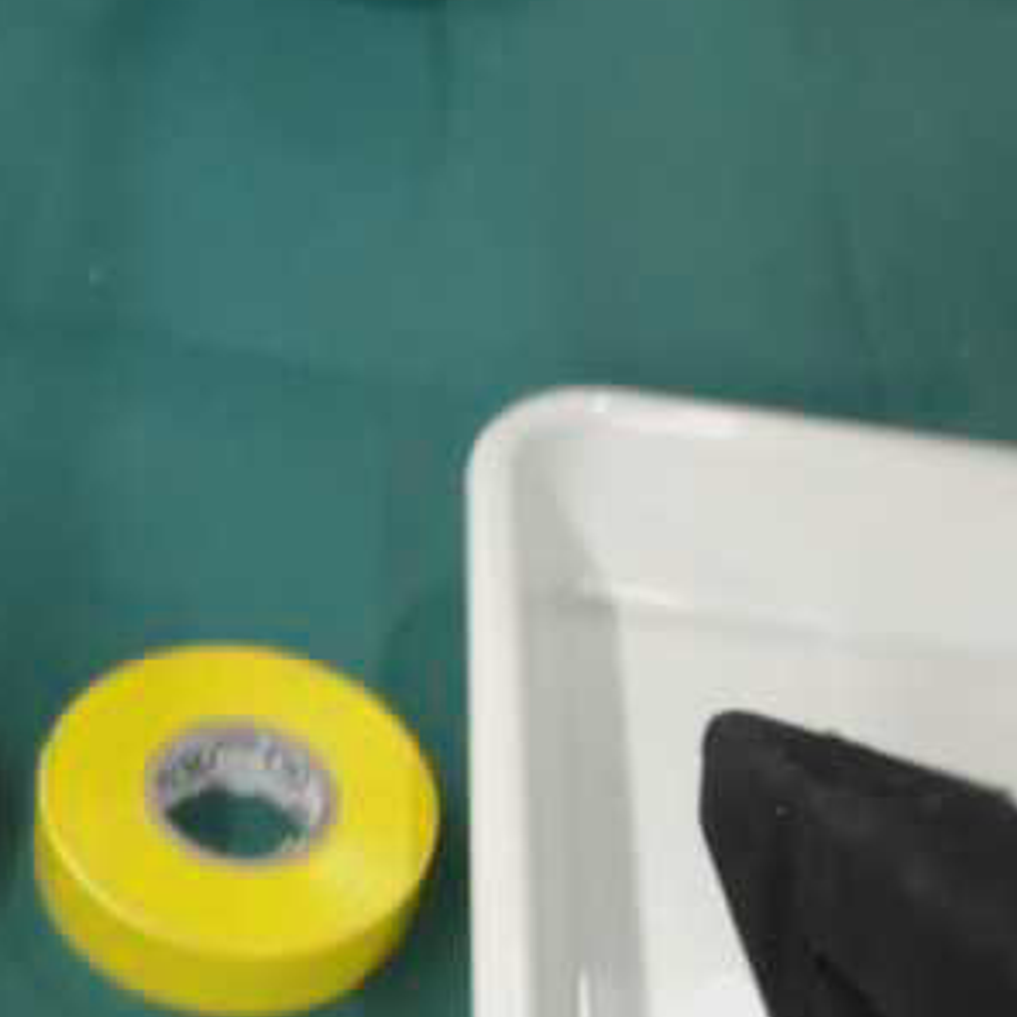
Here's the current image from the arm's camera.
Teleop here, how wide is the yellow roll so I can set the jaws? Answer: 7.3 cm.
